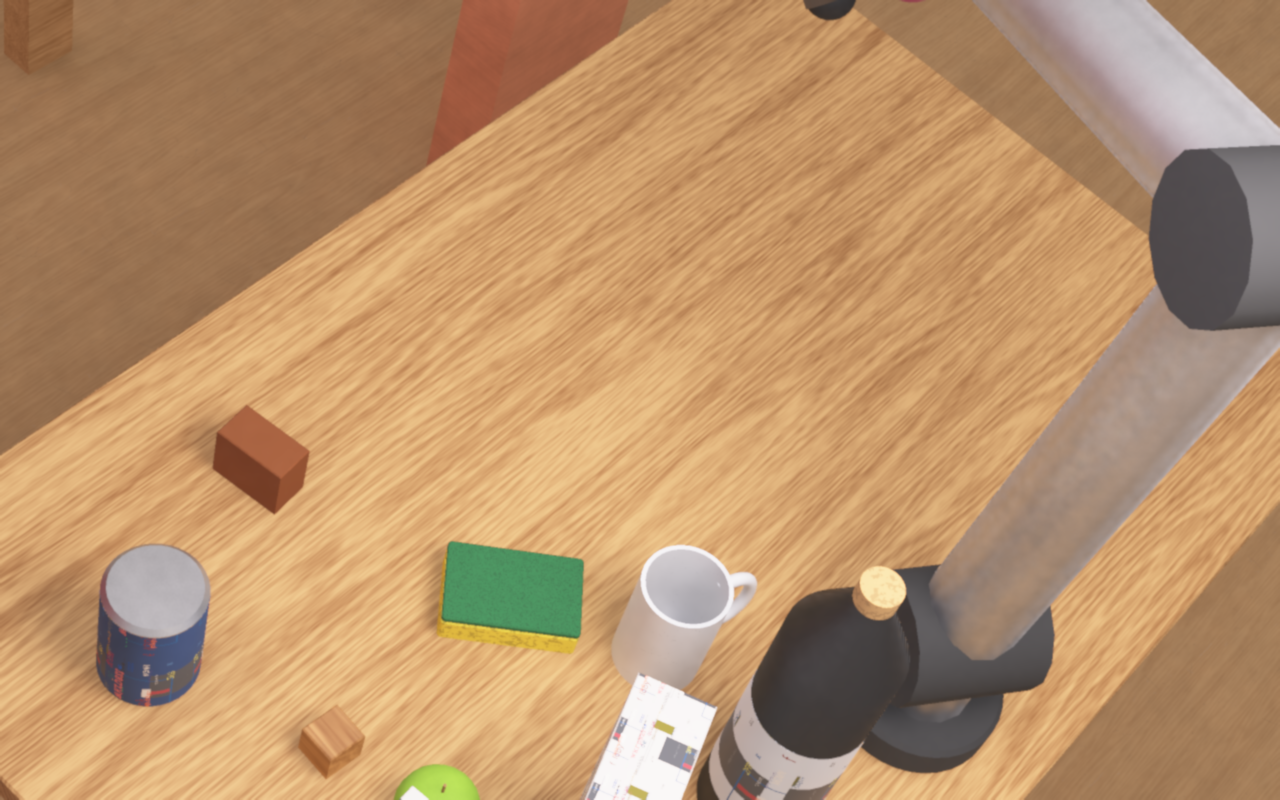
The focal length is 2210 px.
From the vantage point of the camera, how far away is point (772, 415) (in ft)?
6.068

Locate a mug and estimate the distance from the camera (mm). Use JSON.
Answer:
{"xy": [683, 599], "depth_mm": 1682}

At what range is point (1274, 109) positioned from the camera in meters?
3.524

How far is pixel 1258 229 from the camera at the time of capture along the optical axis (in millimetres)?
1152

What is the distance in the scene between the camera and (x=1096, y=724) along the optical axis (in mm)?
2777

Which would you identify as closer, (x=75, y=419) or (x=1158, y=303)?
(x=1158, y=303)

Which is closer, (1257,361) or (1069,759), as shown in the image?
(1257,361)

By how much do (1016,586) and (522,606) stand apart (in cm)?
37.9

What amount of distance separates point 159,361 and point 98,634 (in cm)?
28.4

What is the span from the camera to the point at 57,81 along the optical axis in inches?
118.07

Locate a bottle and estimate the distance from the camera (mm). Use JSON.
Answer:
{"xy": [813, 695], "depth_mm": 1432}

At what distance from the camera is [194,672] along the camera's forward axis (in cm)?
157.0

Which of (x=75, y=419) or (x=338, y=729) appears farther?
(x=75, y=419)

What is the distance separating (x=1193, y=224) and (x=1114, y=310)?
0.816 metres

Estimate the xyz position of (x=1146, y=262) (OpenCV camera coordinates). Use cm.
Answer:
(47.0, -12.8, 205.1)

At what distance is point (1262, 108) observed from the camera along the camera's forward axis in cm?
351.9

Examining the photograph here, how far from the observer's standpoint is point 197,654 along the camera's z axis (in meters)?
1.551

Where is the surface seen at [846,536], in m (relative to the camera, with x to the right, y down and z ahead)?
(0.168, 0.111, 1.795)

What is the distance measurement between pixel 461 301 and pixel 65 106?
4.364ft
